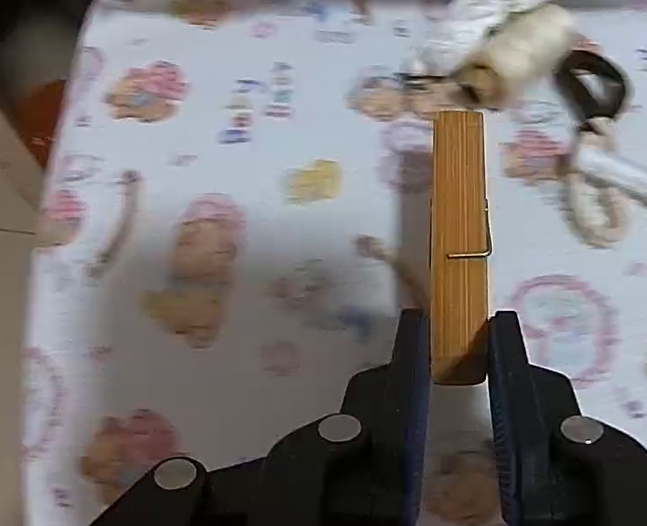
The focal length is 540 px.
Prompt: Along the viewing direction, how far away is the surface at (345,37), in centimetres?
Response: 19.7

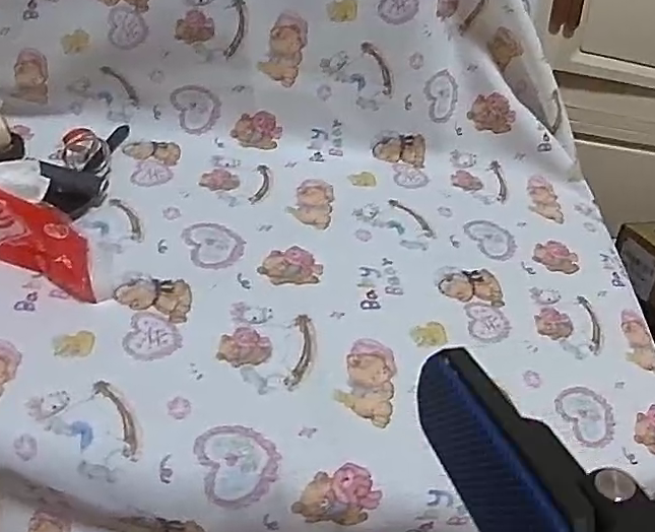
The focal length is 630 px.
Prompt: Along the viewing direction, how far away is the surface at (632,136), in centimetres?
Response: 83.1

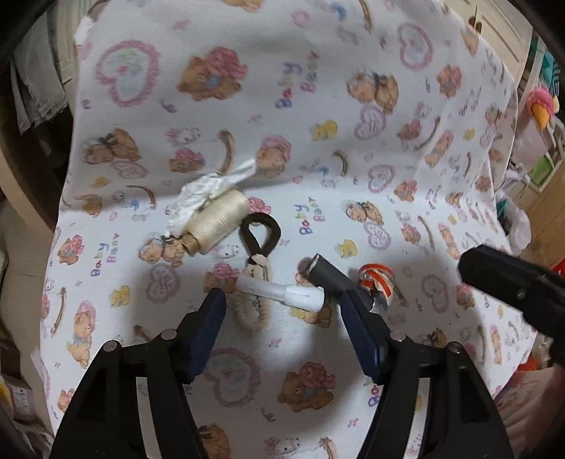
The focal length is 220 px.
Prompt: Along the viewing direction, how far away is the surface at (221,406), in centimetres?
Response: 8.8

